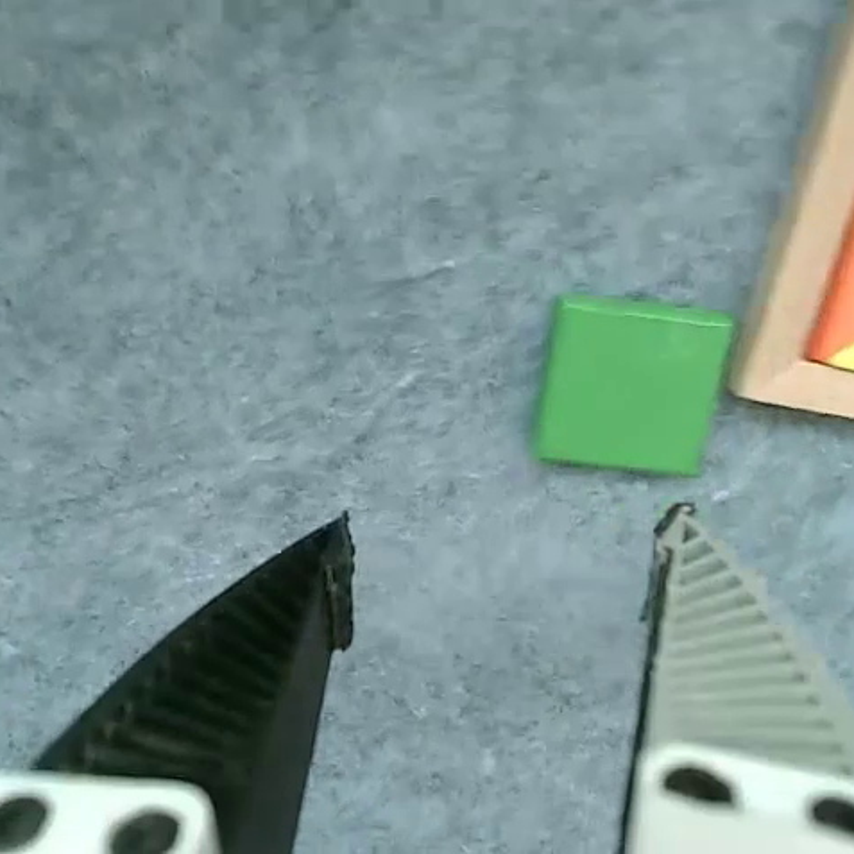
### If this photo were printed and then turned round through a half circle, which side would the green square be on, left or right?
left

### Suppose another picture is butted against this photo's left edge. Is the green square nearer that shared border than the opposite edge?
no

